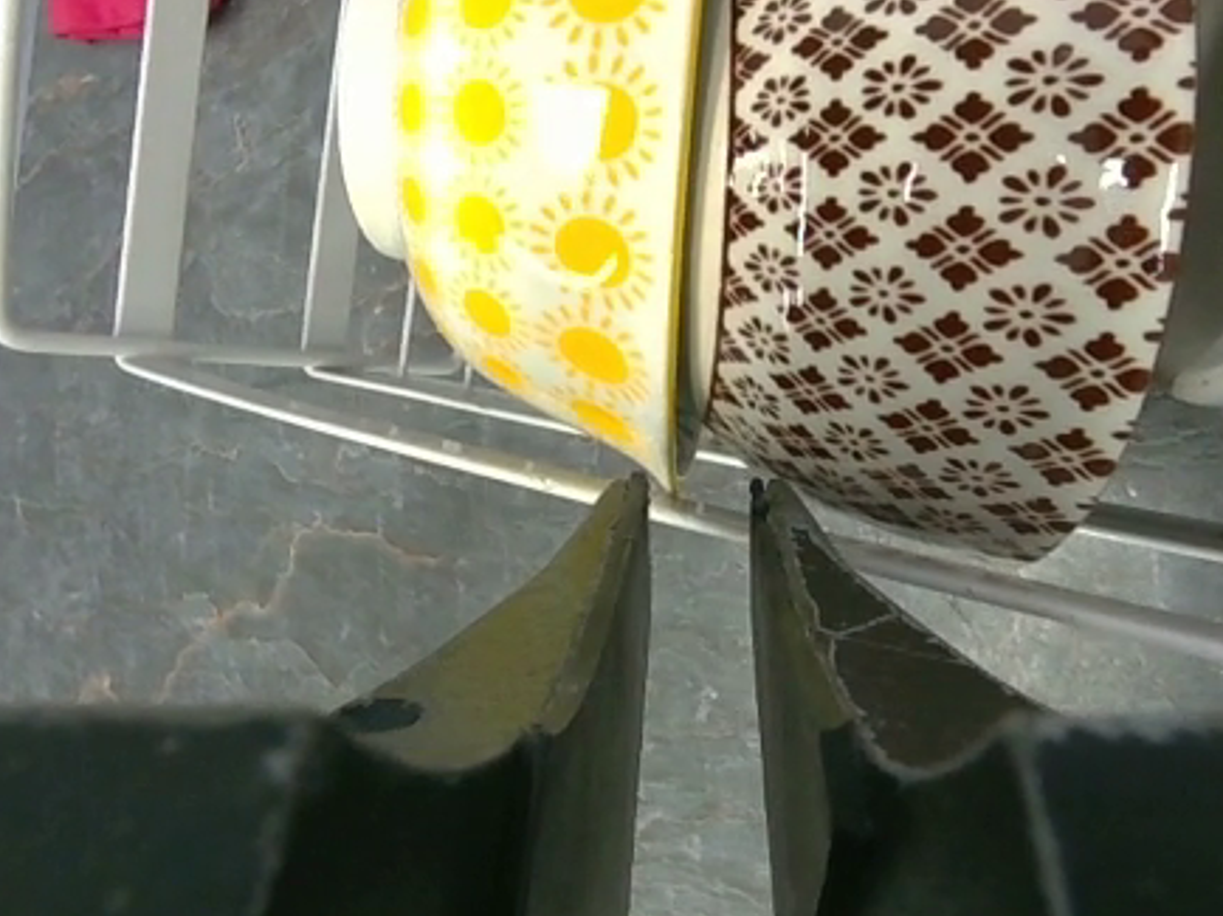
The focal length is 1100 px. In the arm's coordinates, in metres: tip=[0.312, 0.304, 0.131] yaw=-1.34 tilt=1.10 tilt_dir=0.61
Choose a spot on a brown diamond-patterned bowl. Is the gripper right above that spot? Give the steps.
Brown diamond-patterned bowl: at (965, 136)
Spot straight below the gripper: (1013, 506)
Gap right in the picture ≈ 0.047 m, after correcting for the viewing angle (in raw pixels, the point is left of the landing spot)
Gap up in the picture ≈ 0.038 m
Picture right, in the arm's axes = (cos(yaw), sin(yaw)) = (cos(-1.34), sin(-1.34)) = (0.229, -0.973)
Picture up, in the arm's axes = (-sin(yaw), cos(yaw)) = (0.973, 0.229)
Move = gap right × picture right + gap up × picture up = 0.047 × (0.229, -0.973) + 0.038 × (0.973, 0.229) = (0.048, -0.037) m
New position = tip + move = (0.312, 0.304) + (0.048, -0.037) = (0.360, 0.267) m
Distance to move = √(0.048² + (-0.037)²) = 0.061 m
Lined up (within 0.02 m)? 0.061 ≥ 0.02, so no
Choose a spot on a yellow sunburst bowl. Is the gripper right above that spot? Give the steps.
Yellow sunburst bowl: at (550, 94)
Spot straight below the gripper: (1013, 506)
Gap right in the picture ≈ 0.002 m
Gap up in the picture ≈ 0.049 m
Picture right, in the arm's axes = (cos(yaw), sin(yaw)) = (cos(-1.34), sin(-1.34)) = (0.229, -0.973)
Picture up, in the arm's axes = (-sin(yaw), cos(yaw)) = (0.973, 0.229)
Move = gap right × picture right + gap up × picture up = 0.002 × (0.229, -0.973) + 0.049 × (0.973, 0.229) = (0.048, 0.009) m
New position = tip + move = (0.312, 0.304) + (0.048, 0.009) = (0.360, 0.313) m
Distance to move = √(0.048² + 0.009²) = 0.049 m
Lined up (within 0.02 m)? 0.049 ≥ 0.02, so no
